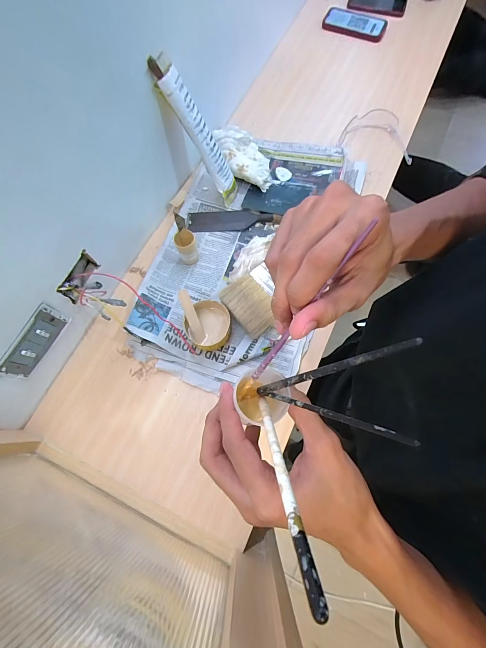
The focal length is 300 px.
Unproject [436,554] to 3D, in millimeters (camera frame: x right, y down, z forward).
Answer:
(157, 187, 248)

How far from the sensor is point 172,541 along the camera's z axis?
18.49 inches

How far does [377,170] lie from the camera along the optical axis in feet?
2.139

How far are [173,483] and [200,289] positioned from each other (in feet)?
1.131

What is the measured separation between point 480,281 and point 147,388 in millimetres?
494

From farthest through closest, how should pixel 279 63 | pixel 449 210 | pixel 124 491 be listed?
pixel 279 63, pixel 124 491, pixel 449 210

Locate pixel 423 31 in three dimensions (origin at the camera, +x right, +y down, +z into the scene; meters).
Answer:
(0.516, -0.837, 0.871)

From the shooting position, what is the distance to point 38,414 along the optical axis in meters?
0.535

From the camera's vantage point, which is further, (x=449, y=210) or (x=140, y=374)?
(x=140, y=374)

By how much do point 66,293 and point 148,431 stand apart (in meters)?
0.267

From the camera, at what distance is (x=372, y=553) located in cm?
21.1

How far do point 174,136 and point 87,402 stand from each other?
1.778 feet

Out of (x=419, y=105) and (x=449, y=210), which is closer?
(x=449, y=210)

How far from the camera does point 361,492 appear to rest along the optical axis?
212 millimetres

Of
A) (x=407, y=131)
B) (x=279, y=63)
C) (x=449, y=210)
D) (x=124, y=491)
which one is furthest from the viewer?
(x=279, y=63)

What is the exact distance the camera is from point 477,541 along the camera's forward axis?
0.714 feet

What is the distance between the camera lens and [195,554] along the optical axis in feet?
1.512

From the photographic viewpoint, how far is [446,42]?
2.822 ft

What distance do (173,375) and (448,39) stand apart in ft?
3.919

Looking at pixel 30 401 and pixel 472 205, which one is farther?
pixel 30 401

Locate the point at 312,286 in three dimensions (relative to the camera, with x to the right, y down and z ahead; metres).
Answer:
(0.039, -0.021, 0.171)

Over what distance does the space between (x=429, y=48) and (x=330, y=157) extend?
56.2 cm

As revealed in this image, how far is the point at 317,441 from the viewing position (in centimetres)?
21.9
